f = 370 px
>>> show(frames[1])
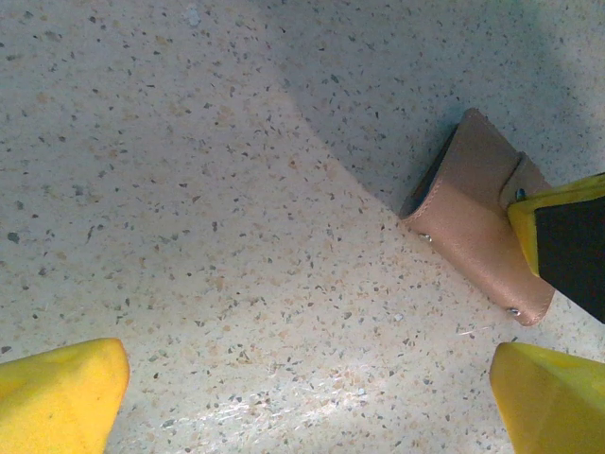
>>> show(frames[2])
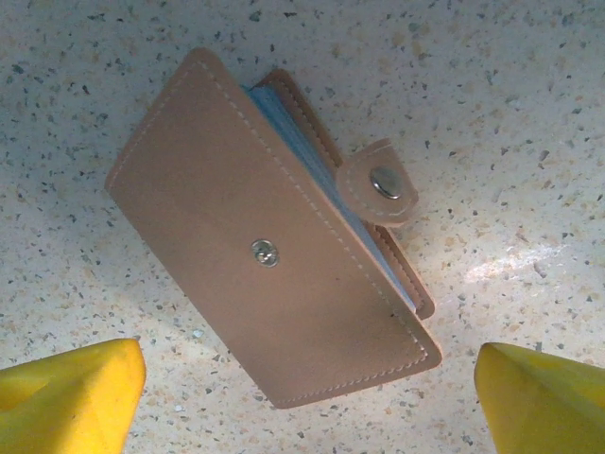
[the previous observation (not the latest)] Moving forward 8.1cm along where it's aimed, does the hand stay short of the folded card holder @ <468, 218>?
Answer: yes
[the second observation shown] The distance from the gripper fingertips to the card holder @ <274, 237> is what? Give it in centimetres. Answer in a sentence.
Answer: That's about 3cm.
